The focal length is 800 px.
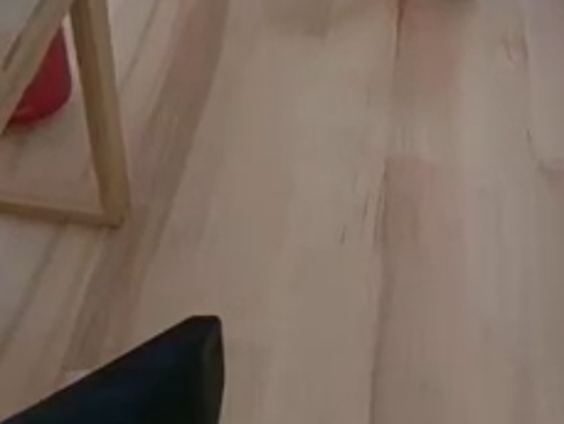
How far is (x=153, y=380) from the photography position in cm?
8.4

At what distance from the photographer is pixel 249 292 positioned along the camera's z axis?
40.0cm

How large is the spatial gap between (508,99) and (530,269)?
0.14 meters

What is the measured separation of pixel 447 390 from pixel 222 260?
13.0cm

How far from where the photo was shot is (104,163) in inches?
15.27

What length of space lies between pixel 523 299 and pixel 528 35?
0.787 ft

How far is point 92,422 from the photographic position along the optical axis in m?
0.07

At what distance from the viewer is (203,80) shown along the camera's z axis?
1.658ft

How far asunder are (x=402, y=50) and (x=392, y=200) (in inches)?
5.53

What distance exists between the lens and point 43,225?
0.42 meters

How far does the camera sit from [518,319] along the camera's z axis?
15.67 inches

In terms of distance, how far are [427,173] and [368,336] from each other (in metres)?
0.12

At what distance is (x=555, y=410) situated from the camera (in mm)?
364

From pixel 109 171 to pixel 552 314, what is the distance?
23.3 centimetres

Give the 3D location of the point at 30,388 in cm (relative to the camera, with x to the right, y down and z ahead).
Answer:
(-10.7, 7.7, 36.0)

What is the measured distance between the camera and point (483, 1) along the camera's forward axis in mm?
589

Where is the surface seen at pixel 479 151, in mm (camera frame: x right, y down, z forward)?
(121, -37, 479)

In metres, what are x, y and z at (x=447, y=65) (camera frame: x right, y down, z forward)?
(0.113, -0.099, 0.533)
